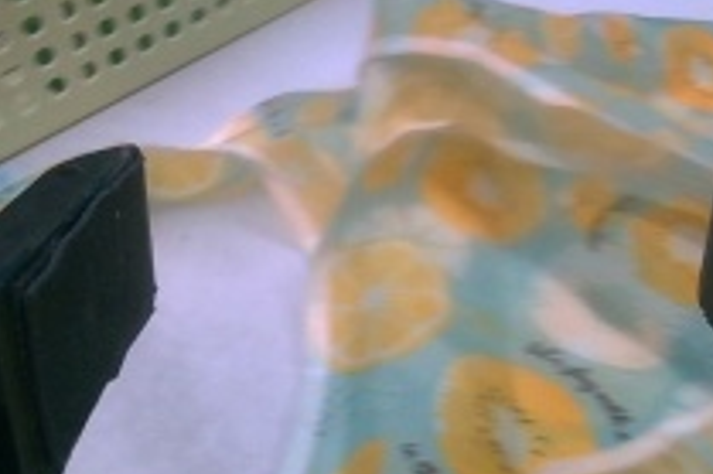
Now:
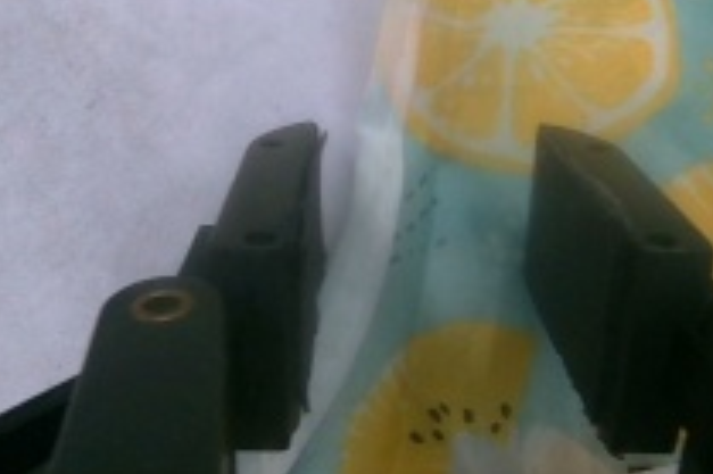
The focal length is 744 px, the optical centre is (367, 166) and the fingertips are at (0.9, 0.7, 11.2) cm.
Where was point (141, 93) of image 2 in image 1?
[181, 369]
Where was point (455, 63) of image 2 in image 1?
[348, 327]
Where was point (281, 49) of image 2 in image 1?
[255, 337]
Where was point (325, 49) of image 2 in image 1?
[279, 334]
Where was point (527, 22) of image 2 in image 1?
[376, 294]
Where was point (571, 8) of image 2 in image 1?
[396, 282]
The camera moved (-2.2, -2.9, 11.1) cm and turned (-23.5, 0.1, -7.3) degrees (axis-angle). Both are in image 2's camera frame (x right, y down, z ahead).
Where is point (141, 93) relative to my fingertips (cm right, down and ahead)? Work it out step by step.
Match in image 1: (181, 369)
Lens distortion: small
Corrected for the turn = (181, 369) rotated by (23.5, -0.1, 7.3) degrees = (179, 34)
Parallax in y = 34 - 93 = -59 px
Pixels from centre = 34 - 166 = -132 px
Depth = (focal length × move down - pixels from centre × move ahead) / parallax = (744 × (-2.9) - (-132) × 11.1) / (-59) = (-2157.6 - (-1465.2)) / (-59) = -692.4 / (-59) = 11.7 cm
Right of the camera = (x - centre x) × depth / focal length = (141 - 367) × 11.7 / 744 = -3.6 cm
Down from the camera = (y - centre y) × depth / focal length = (93 - 166) × 11.7 / 744 = -1.1 cm
From the fingertips = (right, down, depth) - fingertips = (-3.6, -1.1, 11.7) - (0.9, 0.7, 11.2) = (-4.5, -1.8, 0.5) cm
Between the fingers? maybe
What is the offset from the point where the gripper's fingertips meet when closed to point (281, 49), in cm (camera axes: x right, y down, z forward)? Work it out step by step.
Match in image 1: (255, 337)
Lens distortion: small
Corrected for the turn = (255, 337) rotated by (23.5, -0.1, 7.3) degrees = (253, 12)
Parallax in y = 12 - 49 = -37 px
Pixels from centre = 12 - 166 = -154 px
Depth = (focal length × move down - pixels from centre × move ahead) / parallax = (744 × (-2.9) - (-154) × 11.1) / (-37) = (-2157.6 - (-1709.4)) / (-37) = -448.2 / (-37) = 12.1 cm
Right of the camera = (x - centre x) × depth / focal length = (281 - 367) × 12.1 / 744 = -1.4 cm
Down from the camera = (y - centre y) × depth / focal length = (49 - 166) × 12.1 / 744 = -1.9 cm
From the fingertips = (right, down, depth) - fingertips = (-1.4, -1.9, 12.1) - (0.9, 0.7, 11.2) = (-2.3, -2.6, 0.9) cm
Between the fingers? no
